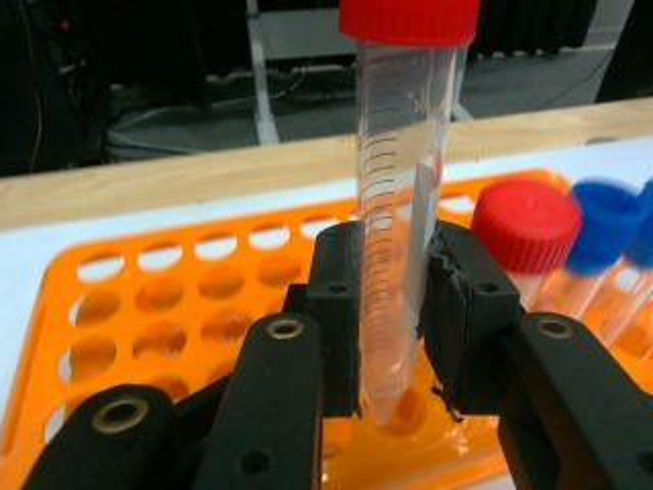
How far is the spot at <525, 372> from where the picture was taken (centimeters)?
6.5 centimeters.

Less than 2 centimeters from the camera: is that where the red cap located at <409, 19> is?
No.

What depth does the camera see the spot at <300, 39> at (centimeters)?
153.0 centimeters.

Of the orange rack located at <125, 297> and the spot at <641, 68>, which sits deeper in the scene?
The spot at <641, 68>.

which is nearer, the spot at <78, 141> or the spot at <486, 464>
The spot at <486, 464>.

